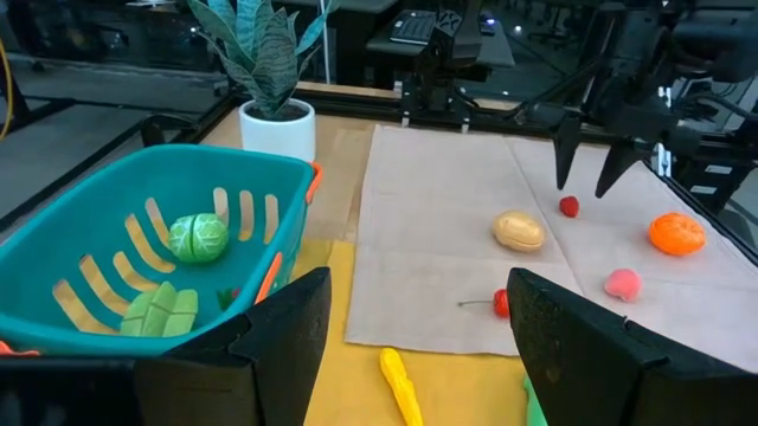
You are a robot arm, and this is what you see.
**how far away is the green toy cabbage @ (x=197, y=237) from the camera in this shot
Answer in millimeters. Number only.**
342

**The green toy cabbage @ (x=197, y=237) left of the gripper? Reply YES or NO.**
YES

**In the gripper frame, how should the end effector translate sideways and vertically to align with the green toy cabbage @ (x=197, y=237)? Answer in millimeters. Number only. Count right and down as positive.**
[-177, 79]

